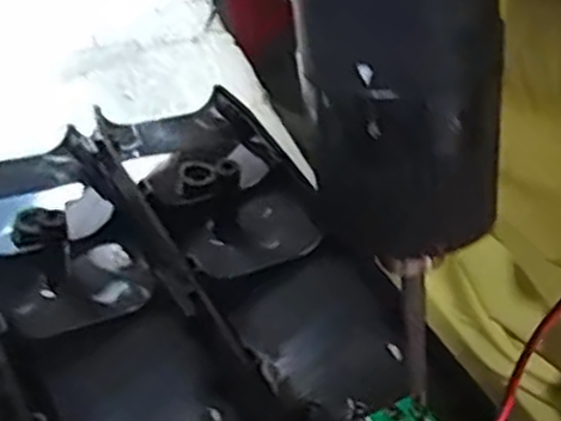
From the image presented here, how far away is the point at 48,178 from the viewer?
0.299 meters

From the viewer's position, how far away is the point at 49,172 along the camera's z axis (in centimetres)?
30.2

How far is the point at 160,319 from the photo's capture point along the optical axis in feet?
0.828

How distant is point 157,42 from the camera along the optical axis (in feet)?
1.173

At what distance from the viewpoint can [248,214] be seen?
0.903 feet

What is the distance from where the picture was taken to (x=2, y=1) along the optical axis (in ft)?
1.289

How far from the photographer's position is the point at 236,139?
1.001 ft

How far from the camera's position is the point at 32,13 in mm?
382

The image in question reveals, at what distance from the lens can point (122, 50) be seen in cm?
35.4
